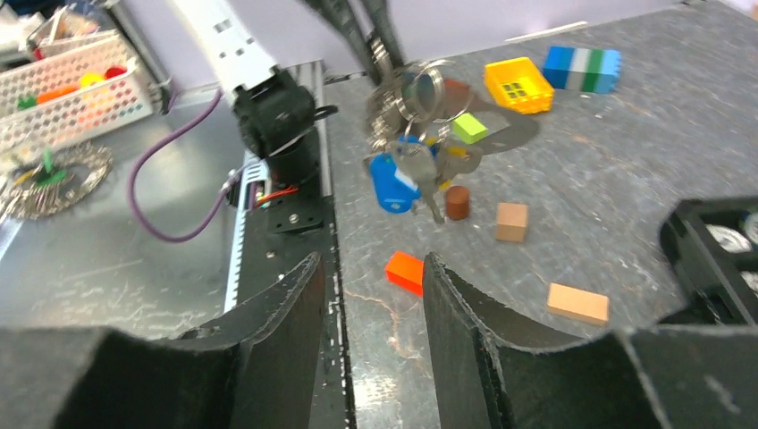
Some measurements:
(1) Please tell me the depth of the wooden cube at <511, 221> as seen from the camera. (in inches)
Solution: 16.0
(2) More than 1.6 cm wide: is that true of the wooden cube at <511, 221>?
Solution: yes
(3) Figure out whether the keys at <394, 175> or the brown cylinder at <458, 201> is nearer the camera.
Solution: keys
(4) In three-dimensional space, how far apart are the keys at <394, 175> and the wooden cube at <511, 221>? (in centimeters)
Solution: 27.3
